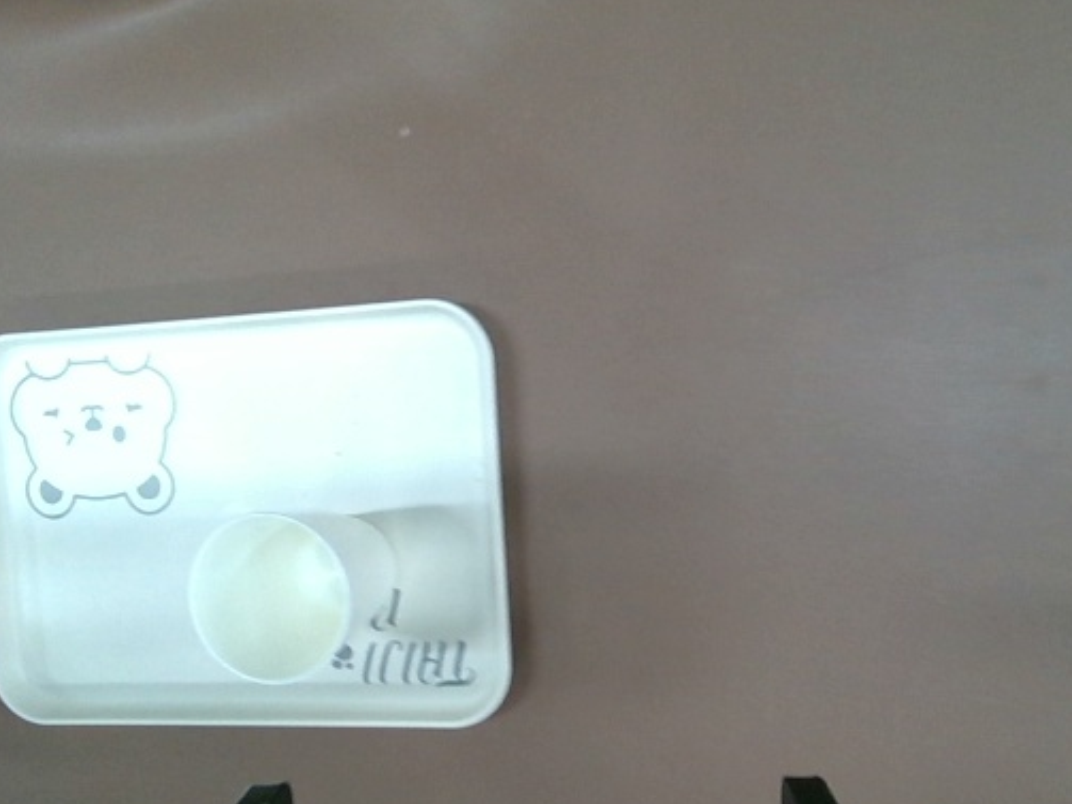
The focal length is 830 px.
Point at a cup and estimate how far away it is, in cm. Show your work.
Location: (282, 585)
Edges: (188, 598), (388, 598)
Size in pixels = 388 - 188 = 200 px
Real size ≈ 9.3 cm
Depth = focal length × real size / size in pixels = 830 × 9.3 / 200 = 38.6 cm
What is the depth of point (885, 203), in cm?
39.0
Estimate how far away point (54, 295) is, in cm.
45.9
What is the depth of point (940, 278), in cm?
38.8
